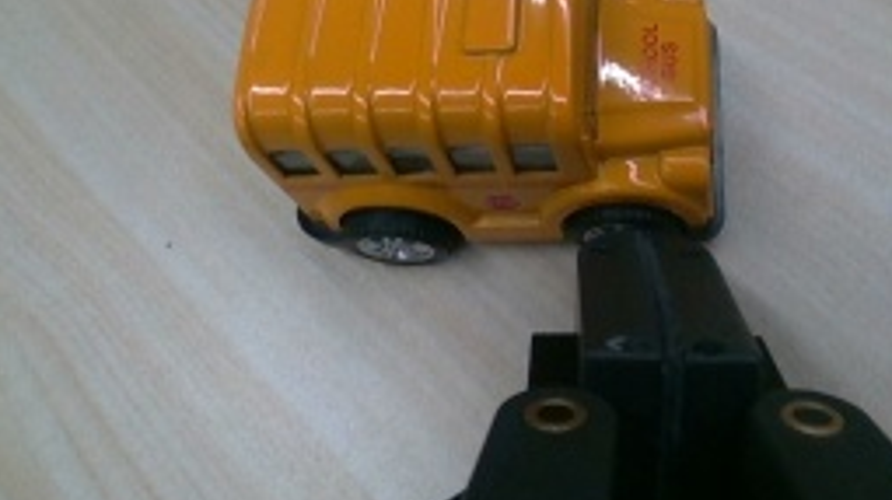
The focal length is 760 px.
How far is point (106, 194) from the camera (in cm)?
13.0
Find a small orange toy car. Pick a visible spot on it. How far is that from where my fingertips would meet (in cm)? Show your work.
Where the fingertips would meet: at (621, 292), depth ≈ 11.2 cm
Small orange toy car: at (477, 85), depth ≈ 9.1 cm
Ahead = object depth - fingertip depth = 9.1 - 11.2 = -2.1 cm
Right of the fingertips ≈ -1.9 cm
Down from the fingertips ≈ -2.6 cm
Total distance = √(ahead² + right² + down²) = √((-2.1)² + (-1.9)² + (-2.6)²) = 3.8 cm
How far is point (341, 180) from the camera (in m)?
0.103
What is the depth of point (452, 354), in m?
0.115
